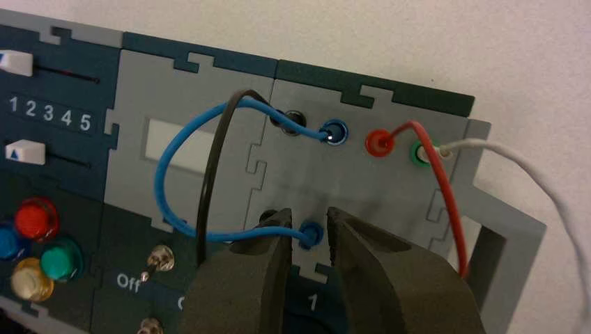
Operator: What depth would a depth sensor at the camera report for the spot at (x=435, y=204) (cm)? Roughly is fine.
Robot: From the lens, the spot at (x=435, y=204) is about 15 cm away.
Operator: Which object, the spot at (x=494, y=318) or the spot at (x=81, y=171), has more distance to the camera?
Robot: Of the pair the spot at (x=494, y=318) and the spot at (x=81, y=171), the one farther out is the spot at (x=81, y=171).
Operator: Tell me if the spot at (x=178, y=186) is nearer to the camera than 30 cm. True or false?
Robot: true
Operator: Check whether the distance from the camera to the spot at (x=487, y=301) is below 6 cm. True or false?
Robot: false
Operator: How far back from the lens is the spot at (x=266, y=183) (cm)? Roughly is fine.
Robot: The scene depth at the spot at (x=266, y=183) is 17 cm.
Operator: Depth reading at the spot at (x=322, y=197) (cm)? Roughly is fine.
Robot: Looking through the camera, the spot at (x=322, y=197) is about 16 cm away.
